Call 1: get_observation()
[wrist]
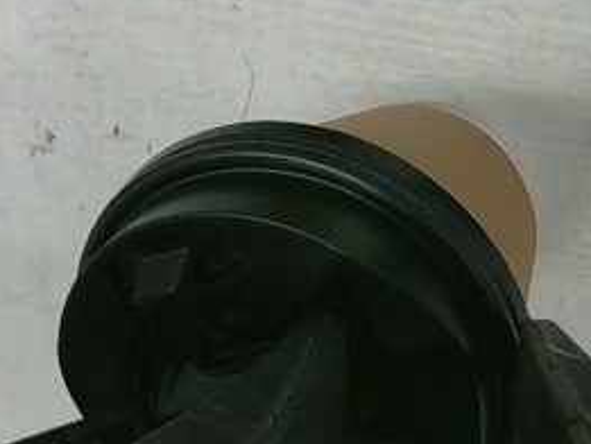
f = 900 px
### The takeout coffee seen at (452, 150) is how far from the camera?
about 8.2 inches

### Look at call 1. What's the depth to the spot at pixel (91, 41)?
about 10.6 inches

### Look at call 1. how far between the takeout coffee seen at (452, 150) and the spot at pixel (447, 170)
about 0.7 inches

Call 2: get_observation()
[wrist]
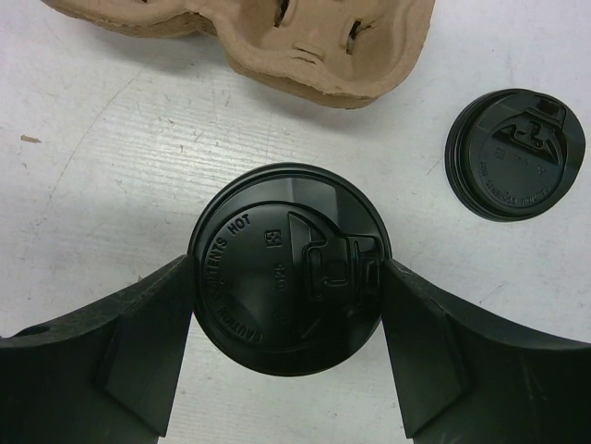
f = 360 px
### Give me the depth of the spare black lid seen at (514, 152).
about 9.3 inches

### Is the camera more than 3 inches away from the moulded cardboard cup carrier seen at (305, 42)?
yes

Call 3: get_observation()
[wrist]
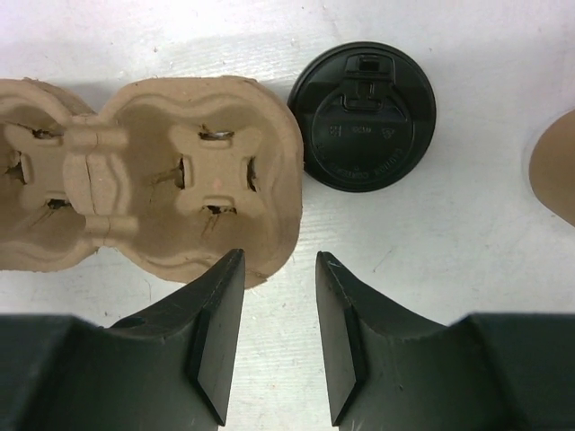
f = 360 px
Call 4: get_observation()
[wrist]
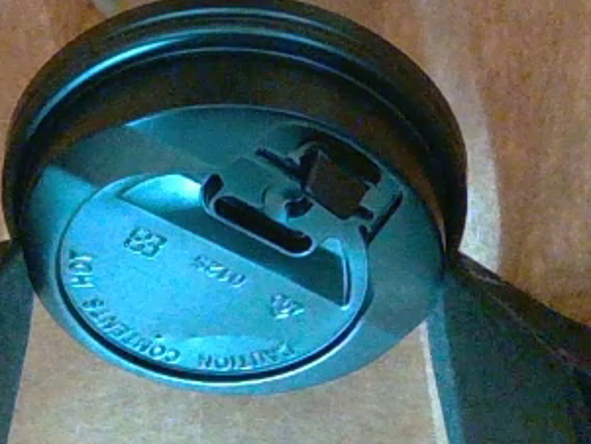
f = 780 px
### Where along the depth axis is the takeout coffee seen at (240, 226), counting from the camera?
about 5.0 inches

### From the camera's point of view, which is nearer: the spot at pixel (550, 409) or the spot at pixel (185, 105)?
the spot at pixel (550, 409)

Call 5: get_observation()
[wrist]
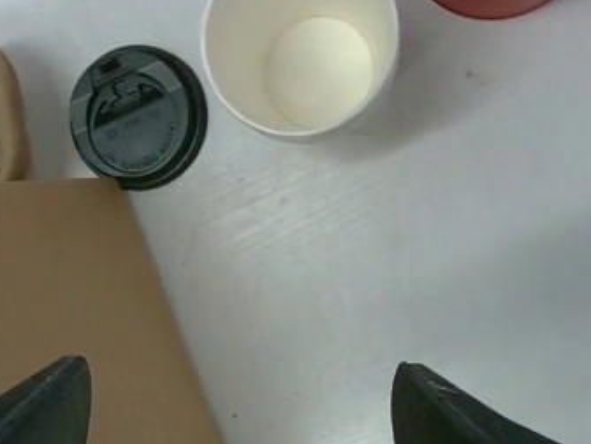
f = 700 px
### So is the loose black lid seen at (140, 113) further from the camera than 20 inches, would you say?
no

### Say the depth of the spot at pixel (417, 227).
about 16.6 inches

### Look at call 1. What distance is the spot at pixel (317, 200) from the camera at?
about 5.7 inches

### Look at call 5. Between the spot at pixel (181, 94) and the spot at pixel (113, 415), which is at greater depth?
the spot at pixel (181, 94)

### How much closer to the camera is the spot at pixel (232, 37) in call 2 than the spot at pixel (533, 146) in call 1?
2.2 inches

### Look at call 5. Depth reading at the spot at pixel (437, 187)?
about 16.5 inches

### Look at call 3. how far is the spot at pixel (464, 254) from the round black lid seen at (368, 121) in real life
about 4.5 inches

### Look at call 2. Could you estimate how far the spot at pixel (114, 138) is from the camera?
about 9.2 inches

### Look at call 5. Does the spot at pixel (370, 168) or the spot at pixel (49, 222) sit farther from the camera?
the spot at pixel (370, 168)

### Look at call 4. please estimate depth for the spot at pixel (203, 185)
about 4.8 inches

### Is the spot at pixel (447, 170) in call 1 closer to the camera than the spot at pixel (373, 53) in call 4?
no

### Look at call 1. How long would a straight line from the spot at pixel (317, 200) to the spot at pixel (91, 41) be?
about 5.8 inches

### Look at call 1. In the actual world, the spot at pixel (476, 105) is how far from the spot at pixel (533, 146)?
about 0.7 inches

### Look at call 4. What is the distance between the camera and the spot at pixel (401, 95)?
about 4.9 inches

